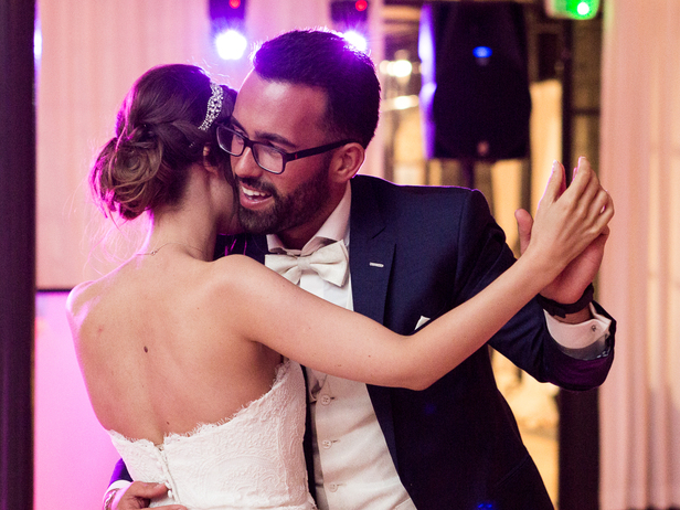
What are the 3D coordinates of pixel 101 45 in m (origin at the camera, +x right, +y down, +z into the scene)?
(-1.20, -1.05, 5.07)

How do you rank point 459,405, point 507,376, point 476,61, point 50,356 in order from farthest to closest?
point 507,376 > point 476,61 > point 50,356 > point 459,405

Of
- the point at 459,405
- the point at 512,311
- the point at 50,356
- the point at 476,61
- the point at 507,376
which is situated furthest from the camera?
the point at 507,376

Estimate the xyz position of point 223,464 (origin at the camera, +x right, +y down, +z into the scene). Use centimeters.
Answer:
(-18, 33, 156)

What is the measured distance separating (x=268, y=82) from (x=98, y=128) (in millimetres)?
3532

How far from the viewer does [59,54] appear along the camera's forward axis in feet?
16.5

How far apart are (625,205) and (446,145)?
1079 millimetres

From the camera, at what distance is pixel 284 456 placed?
5.21 feet

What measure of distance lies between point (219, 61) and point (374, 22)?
822 mm

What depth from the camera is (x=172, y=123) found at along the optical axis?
5.22ft

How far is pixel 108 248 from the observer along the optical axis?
1970mm

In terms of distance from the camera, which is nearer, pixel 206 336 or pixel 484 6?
pixel 206 336

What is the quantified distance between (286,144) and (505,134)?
10.3ft

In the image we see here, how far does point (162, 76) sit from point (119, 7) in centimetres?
367

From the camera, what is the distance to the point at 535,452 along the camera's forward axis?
569 cm

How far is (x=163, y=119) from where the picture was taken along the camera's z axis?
1.60m

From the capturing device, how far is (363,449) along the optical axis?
1.74 meters

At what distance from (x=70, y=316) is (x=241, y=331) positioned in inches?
14.1

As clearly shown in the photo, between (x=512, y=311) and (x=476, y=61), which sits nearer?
(x=512, y=311)

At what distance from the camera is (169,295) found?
1495 millimetres

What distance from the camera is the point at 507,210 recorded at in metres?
5.81

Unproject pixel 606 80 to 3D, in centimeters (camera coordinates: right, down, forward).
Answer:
(137, -90, 512)
